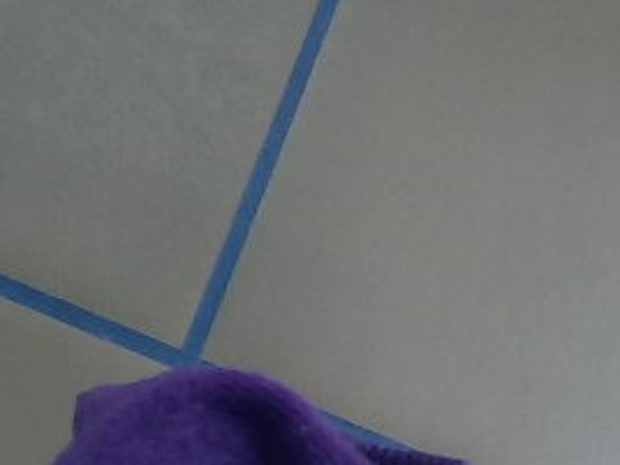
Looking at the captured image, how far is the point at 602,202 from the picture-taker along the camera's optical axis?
2.052 feet

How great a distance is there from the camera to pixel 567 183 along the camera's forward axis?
2.037 feet

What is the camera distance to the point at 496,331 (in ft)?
1.901

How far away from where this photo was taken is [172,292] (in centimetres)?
52.5

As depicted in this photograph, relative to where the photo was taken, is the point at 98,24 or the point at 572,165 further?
the point at 572,165

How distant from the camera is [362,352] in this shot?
55.0 centimetres

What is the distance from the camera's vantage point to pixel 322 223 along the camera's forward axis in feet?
1.847

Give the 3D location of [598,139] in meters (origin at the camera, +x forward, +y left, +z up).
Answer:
(0.636, -0.168, 0.053)

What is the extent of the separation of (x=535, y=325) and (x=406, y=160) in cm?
11.5

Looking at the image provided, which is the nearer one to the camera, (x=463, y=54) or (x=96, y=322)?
(x=96, y=322)

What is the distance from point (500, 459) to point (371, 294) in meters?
0.111

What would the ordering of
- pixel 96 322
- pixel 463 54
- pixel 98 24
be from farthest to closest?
pixel 463 54, pixel 98 24, pixel 96 322

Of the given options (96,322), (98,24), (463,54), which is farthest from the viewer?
(463,54)

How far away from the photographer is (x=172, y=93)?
555 millimetres

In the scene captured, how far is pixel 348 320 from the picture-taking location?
1.813 feet

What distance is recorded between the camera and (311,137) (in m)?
0.575

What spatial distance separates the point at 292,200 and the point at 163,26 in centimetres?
11.0

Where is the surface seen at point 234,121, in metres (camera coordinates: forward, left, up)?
(0.562, 0.039, 0.057)

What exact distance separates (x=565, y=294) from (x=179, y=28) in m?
0.255

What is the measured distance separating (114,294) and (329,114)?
155 millimetres

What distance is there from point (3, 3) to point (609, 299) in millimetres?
360

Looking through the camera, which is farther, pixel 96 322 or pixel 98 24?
pixel 98 24

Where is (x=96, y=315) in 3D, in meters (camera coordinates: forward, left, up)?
(0.509, 0.102, -0.040)
